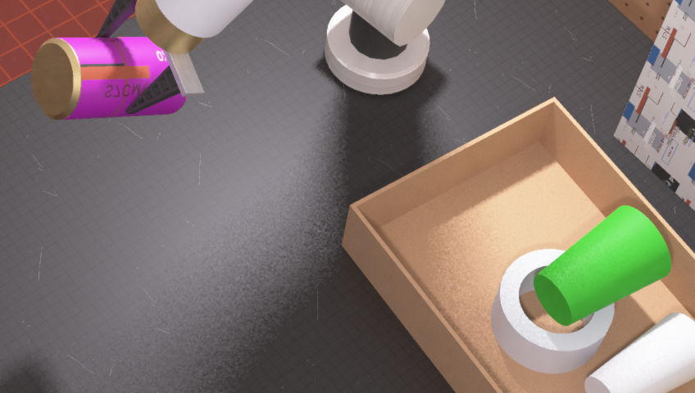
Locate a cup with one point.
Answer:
(603,267)

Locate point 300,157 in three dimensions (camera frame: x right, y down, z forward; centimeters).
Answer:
(-4.9, -4.1, 161.2)

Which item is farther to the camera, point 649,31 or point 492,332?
point 649,31

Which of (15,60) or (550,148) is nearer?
(550,148)

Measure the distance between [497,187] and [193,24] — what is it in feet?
1.74

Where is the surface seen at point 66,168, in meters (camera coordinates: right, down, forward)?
(-0.286, -0.029, 1.573)

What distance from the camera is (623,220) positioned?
1464mm

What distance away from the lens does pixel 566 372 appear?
59.21 inches

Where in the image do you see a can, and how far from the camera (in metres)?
(97,77), 1.229 metres

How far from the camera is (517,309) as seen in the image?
1481 millimetres

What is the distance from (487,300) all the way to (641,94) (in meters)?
0.27

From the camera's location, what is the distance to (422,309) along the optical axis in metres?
1.46

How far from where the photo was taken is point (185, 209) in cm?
156.2

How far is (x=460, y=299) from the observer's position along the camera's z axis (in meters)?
1.54

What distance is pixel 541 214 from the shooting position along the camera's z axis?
5.257 feet

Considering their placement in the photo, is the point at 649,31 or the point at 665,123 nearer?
the point at 665,123

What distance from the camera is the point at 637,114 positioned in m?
1.62

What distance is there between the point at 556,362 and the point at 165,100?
46.8cm

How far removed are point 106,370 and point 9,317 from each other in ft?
0.36
